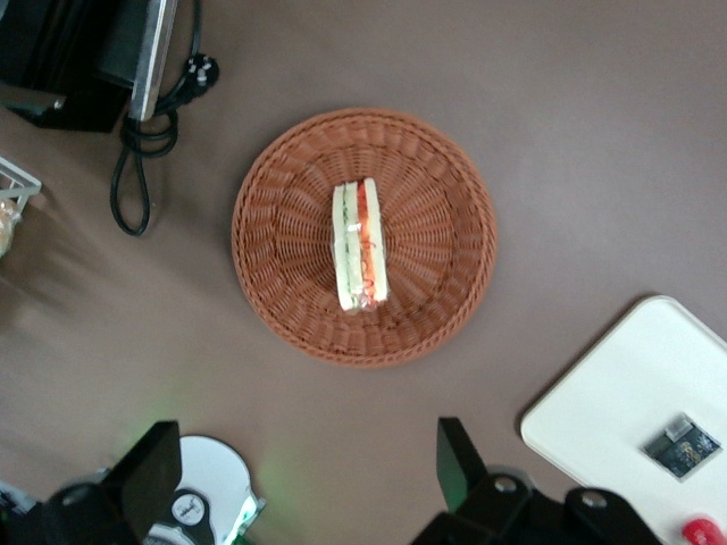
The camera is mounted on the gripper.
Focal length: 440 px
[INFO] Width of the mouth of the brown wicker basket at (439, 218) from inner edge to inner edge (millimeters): 275
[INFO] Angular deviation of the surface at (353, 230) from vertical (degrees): 47
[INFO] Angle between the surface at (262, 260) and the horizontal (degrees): 59
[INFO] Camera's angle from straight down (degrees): 15
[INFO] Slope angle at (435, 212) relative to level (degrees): 6
